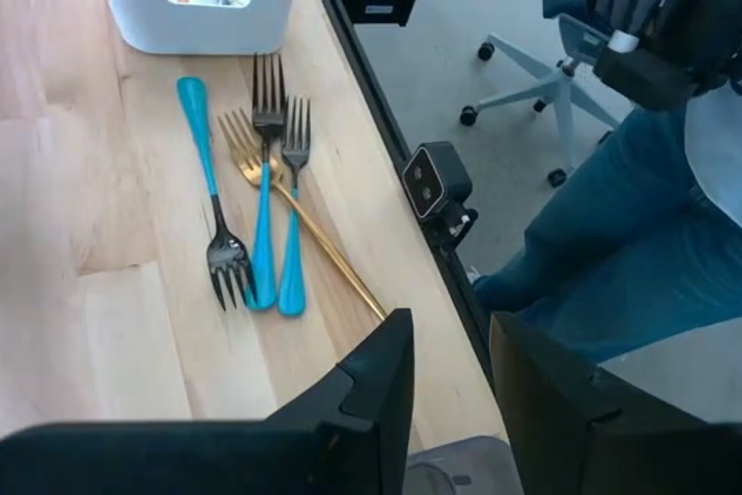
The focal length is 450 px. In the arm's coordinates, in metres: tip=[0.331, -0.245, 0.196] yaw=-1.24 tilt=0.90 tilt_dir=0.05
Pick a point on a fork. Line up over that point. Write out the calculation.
Fork: at (227, 252)
Spot straight below the gripper: (324, 430)
Offset right in the picture ≈ -0.077 m
Offset up in the picture ≈ 0.108 m
Picture right, in the arm's axes = (cos(yaw), sin(yaw)) = (cos(-1.24), sin(-1.24)) = (0.325, -0.946)
Picture up, in the arm's axes = (-sin(yaw), cos(yaw)) = (0.946, 0.325)
Move = offset right × picture right + offset up × picture up = -0.077 × (0.325, -0.946) + 0.108 × (0.946, 0.325) = (0.077, 0.108) m
New position = tip + move = (0.331, -0.245) + (0.077, 0.108) = (0.408, -0.137) m
Distance to move = √(0.077² + 0.108²) = 0.133 m
Lined up before the move (within 0.02 m)? 0.133 ≥ 0.02, so no
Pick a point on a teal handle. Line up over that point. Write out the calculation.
Teal handle: at (191, 87)
Spot straight below the gripper: (324, 430)
Offset right in the picture ≈ -0.129 m
Offset up in the picture ≈ 0.241 m
Picture right, in the arm's axes = (cos(yaw), sin(yaw)) = (cos(-1.24), sin(-1.24)) = (0.325, -0.946)
Picture up, in the arm's axes = (-sin(yaw), cos(yaw)) = (0.946, 0.325)
Move = offset right × picture right + offset up × picture up = -0.129 × (0.325, -0.946) + 0.241 × (0.946, 0.325) = (0.186, 0.200) m
New position = tip + move = (0.331, -0.245) + (0.186, 0.200) = (0.517, -0.045) m
Distance to move = √(0.186² + 0.200²) = 0.273 m
Lined up before the move (within 0.02 m)? 0.273 ≥ 0.02, so no
